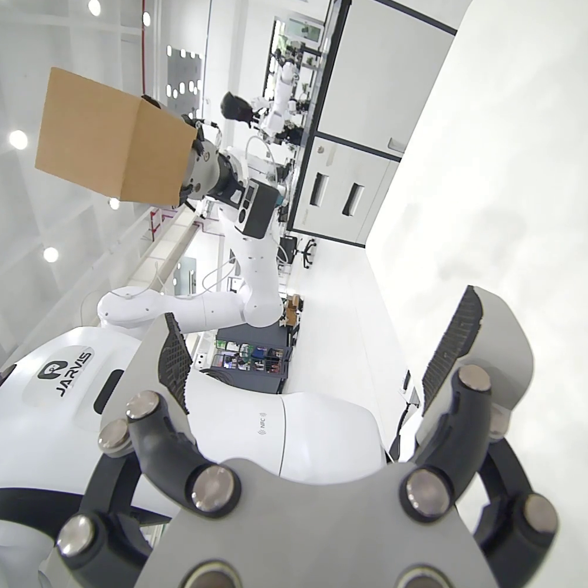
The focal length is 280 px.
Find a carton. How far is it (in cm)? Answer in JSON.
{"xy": [108, 145], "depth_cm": 21.6}
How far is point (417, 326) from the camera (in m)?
0.505
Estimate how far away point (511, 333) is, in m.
0.082
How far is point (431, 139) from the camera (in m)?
0.557
